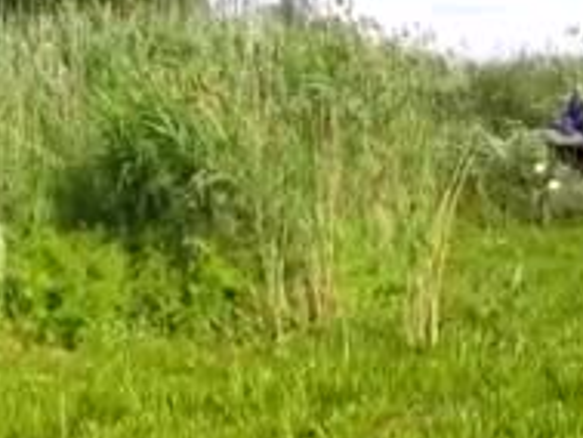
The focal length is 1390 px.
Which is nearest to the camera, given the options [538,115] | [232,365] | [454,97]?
[232,365]

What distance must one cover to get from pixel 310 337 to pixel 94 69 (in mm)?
4165

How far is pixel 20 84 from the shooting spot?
10.8m

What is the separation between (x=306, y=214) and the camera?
844 cm

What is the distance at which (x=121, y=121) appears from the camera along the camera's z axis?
374 inches

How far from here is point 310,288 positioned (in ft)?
27.3

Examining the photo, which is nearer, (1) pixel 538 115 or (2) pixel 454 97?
(2) pixel 454 97

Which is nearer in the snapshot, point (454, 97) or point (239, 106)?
point (239, 106)

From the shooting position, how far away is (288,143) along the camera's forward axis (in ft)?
28.5

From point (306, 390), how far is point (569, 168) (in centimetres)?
1020

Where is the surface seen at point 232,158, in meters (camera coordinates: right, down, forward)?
(-0.35, -0.37, 8.68)

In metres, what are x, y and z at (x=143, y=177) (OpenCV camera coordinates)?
(-0.96, -0.27, 9.33)

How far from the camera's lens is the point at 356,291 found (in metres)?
8.62

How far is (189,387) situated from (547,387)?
1.65 meters

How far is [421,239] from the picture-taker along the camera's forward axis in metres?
8.96

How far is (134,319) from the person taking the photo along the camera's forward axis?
27.2ft

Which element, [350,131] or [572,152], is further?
[572,152]

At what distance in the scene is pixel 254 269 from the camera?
8562 millimetres

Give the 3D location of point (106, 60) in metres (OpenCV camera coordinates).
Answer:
(-1.43, -1.23, 11.18)

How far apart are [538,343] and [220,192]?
2.35 metres

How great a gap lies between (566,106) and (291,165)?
9.05 meters

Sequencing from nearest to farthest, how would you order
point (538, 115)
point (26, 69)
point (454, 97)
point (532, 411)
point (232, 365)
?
point (532, 411), point (232, 365), point (26, 69), point (454, 97), point (538, 115)

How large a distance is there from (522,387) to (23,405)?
223 centimetres
